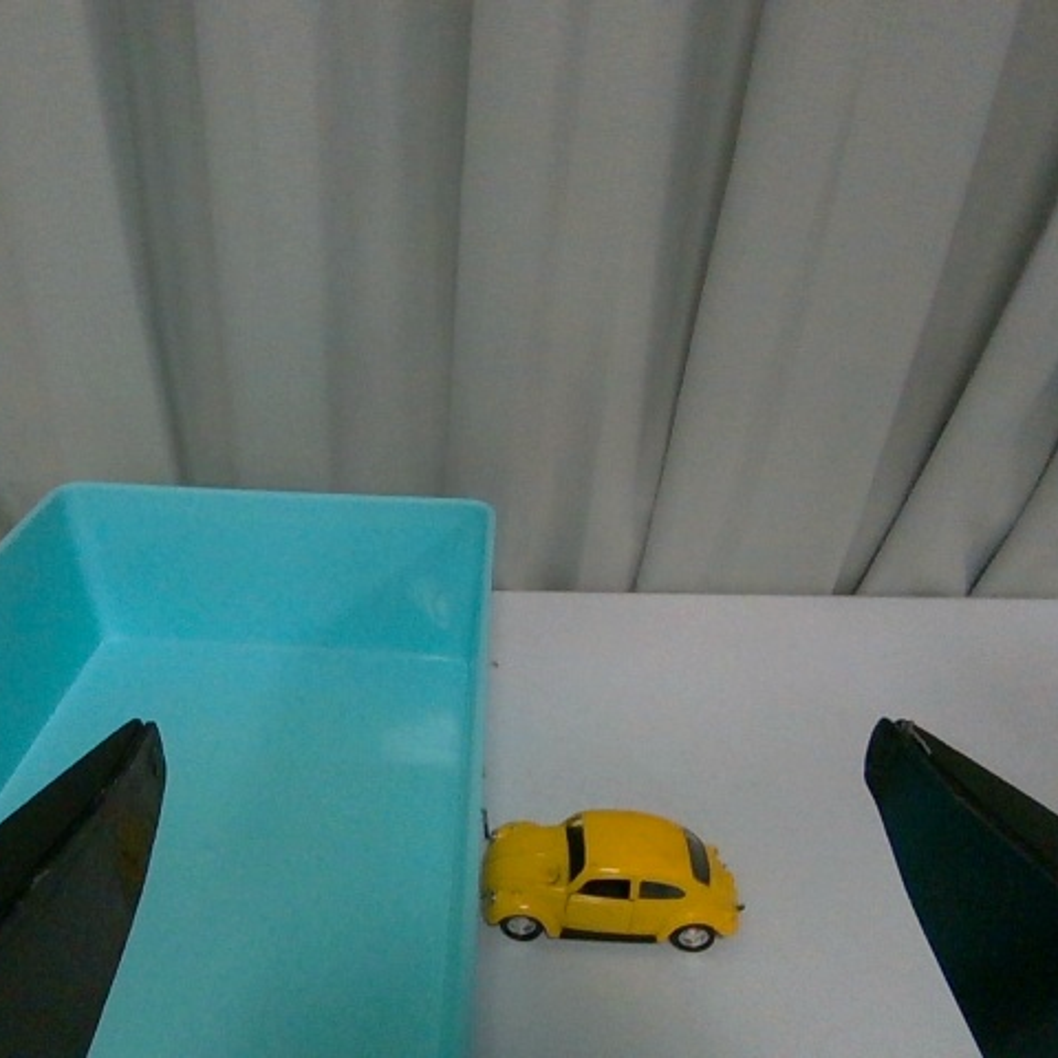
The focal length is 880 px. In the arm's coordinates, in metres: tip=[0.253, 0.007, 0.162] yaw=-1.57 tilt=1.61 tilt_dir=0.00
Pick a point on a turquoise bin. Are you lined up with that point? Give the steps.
Turquoise bin: pixel (272, 728)
Where the gripper would land if lowered straight down: below the picture
Gap right in the picture ~ -0.082 m
Gap up in the picture ~ 0.286 m
Picture right, in the arm's axes = (cos(yaw), sin(yaw)) = (cos(-1.57), sin(-1.57)) = (0.001, -1.000)
Picture up, in the arm's axes = (-sin(yaw), cos(yaw)) = (1.000, 0.001)
Move = gap right * picture right + gap up * picture up = -0.082 * (0.001, -1.000) + 0.286 * (1.000, 0.001) = (0.286, 0.082) m
New position = tip + move = (0.253, 0.007) + (0.286, 0.082) = (0.539, 0.089) m
Length of the move = sqrt(0.286**2 + 0.082**2) = 0.298 m
Lined up (within 0.02 m)? 0.298 >= 0.02, so no
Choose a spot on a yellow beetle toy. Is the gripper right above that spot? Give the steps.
Yellow beetle toy: pixel (609, 878)
Where the gripper would land if lowered straight down: below the picture
Gap right in the picture ~ 0.069 m
Gap up in the picture ~ 0.164 m
Picture right, in the arm's axes = (cos(yaw), sin(yaw)) = (cos(-1.57), sin(-1.57)) = (0.001, -1.000)
Picture up, in the arm's axes = (-sin(yaw), cos(yaw)) = (1.000, 0.001)
Move = gap right * picture right + gap up * picture up = 0.069 * (0.001, -1.000) + 0.164 * (1.000, 0.001) = (0.164, -0.069) m
New position = tip + move = (0.253, 0.007) + (0.164, -0.069) = (0.417, -0.062) m
Length of the move = sqrt(0.164**2 + (-0.069)**2) = 0.178 m
Lined up (within 0.02 m)? 0.178 >= 0.02, so no
